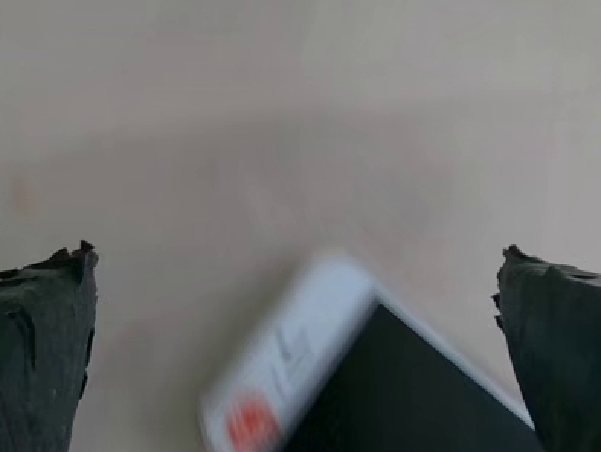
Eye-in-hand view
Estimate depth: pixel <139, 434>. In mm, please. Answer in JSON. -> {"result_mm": 117}
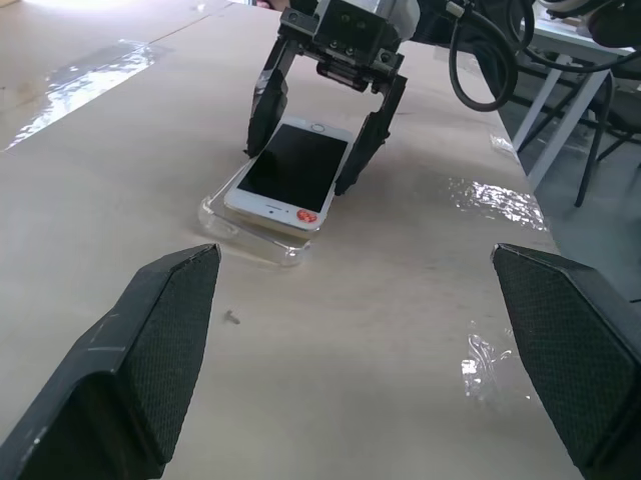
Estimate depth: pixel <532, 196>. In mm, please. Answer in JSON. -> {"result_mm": 295}
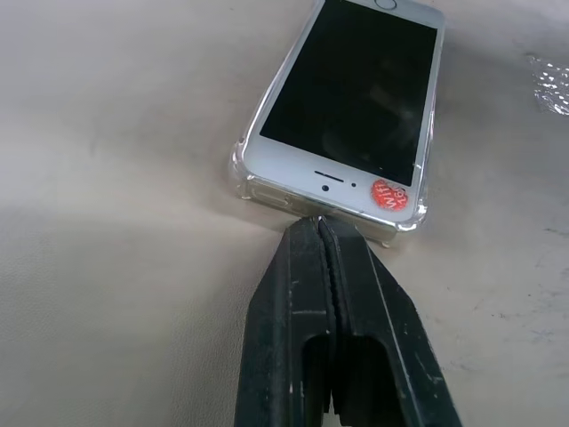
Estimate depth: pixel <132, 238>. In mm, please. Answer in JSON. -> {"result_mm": 94}
